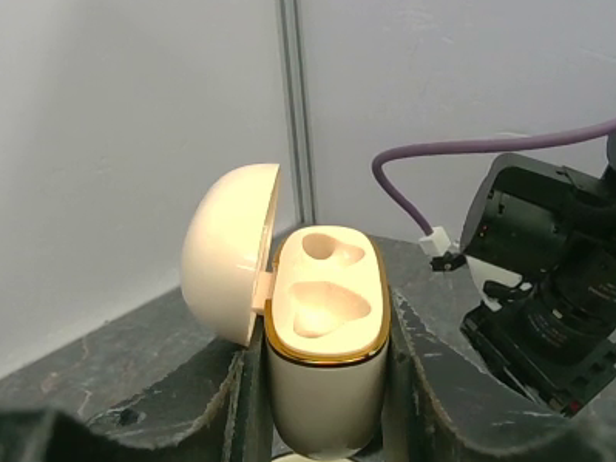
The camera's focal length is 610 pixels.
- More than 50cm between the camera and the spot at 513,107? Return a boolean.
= True
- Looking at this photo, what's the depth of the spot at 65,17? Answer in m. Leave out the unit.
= 0.680
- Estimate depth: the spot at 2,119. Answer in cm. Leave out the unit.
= 64.9
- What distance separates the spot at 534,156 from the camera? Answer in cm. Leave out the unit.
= 77.4
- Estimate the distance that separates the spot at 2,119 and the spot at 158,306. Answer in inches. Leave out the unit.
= 11.1
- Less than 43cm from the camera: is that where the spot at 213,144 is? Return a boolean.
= False
